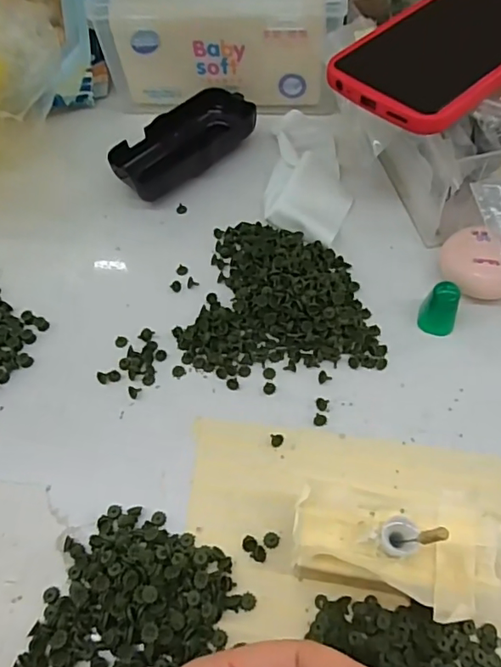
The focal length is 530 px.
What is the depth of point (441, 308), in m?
0.287
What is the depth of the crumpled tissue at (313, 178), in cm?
36.7
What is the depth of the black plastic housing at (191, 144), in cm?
38.4
